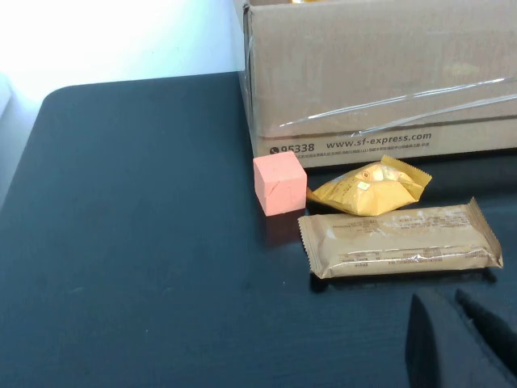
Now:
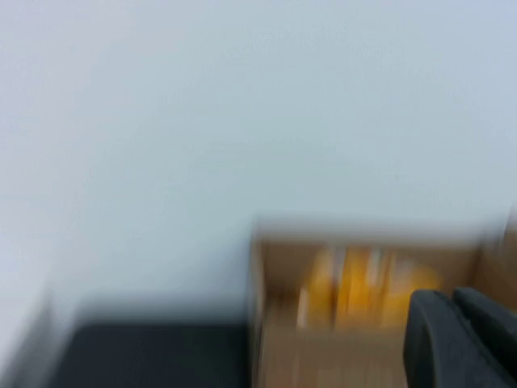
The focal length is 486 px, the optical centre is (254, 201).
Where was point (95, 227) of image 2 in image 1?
out of view
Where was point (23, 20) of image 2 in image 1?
out of view
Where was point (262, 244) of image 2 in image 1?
out of view
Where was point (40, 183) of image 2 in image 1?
out of view
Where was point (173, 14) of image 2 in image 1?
out of view
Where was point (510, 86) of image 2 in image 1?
out of view
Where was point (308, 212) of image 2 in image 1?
out of view
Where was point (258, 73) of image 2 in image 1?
out of view
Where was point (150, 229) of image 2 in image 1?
out of view
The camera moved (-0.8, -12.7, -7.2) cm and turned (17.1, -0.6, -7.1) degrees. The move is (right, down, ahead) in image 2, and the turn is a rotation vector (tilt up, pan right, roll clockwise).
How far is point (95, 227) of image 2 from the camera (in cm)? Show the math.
Same point in image 1: out of view, so can't triangulate
Depth ≈ 63.0 cm
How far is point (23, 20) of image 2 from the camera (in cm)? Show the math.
Same point in image 1: out of view, so can't triangulate
Depth ≈ 51.6 cm
